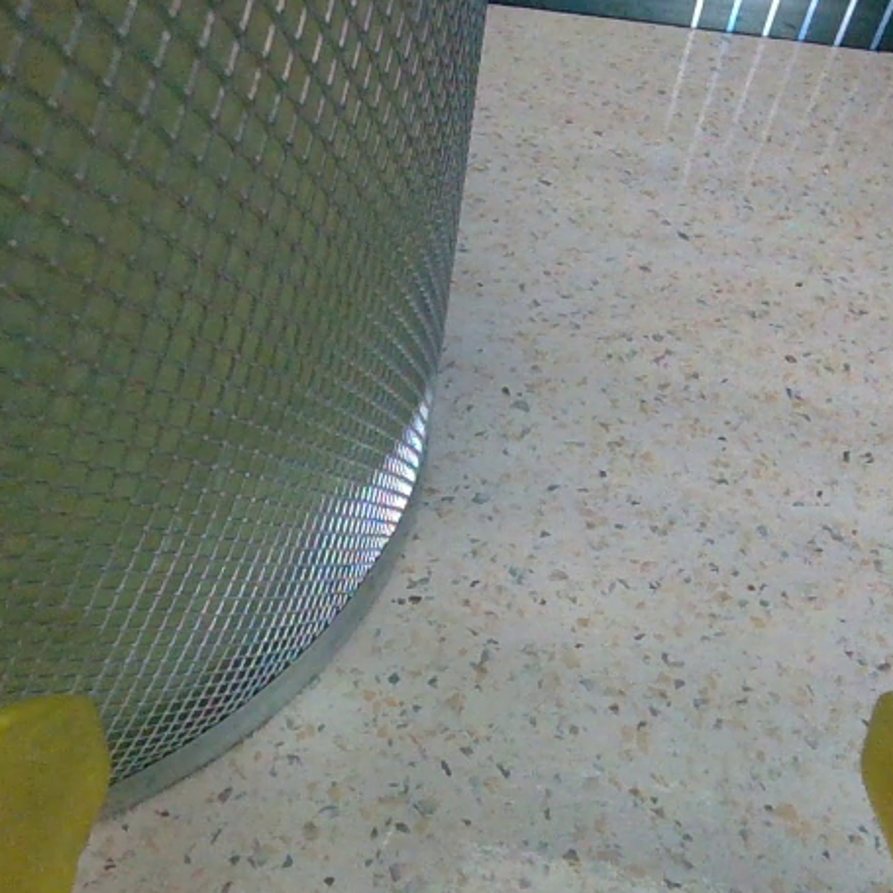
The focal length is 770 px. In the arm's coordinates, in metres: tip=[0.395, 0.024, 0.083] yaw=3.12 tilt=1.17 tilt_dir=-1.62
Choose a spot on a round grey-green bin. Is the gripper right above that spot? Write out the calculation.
Round grey-green bin: pixel (55, 499)
Spot straight below the gripper: (453, 869)
Offset right in the image ≈ -0.049 m
Offset up in the image ≈ 0.017 m
Image right, in the arm's axes = (cos(yaw), sin(yaw)) = (cos(3.12), sin(3.12)) = (-1.000, 0.022)
Image up, in the arm's axes = (-sin(yaw), cos(yaw)) = (-0.022, -1.000)
Move = offset right × image right + offset up × image up = -0.049 × (-1.000, 0.022) + 0.017 × (-0.022, -1.000) = (0.049, -0.018) m
Goal = tip + move = (0.395, 0.024) + (0.049, -0.018) = (0.444, 0.006) m
Distance to move = √(0.049² + (-0.018)²) = 0.052 m
Lined up (within 0.02 m)? 0.052 ≥ 0.02, so no
